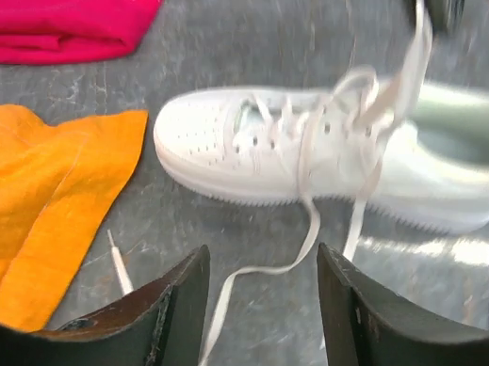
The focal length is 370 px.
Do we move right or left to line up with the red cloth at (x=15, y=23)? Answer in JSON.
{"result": "left"}
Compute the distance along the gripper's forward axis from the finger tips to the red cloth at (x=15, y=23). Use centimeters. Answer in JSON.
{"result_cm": 29.6}
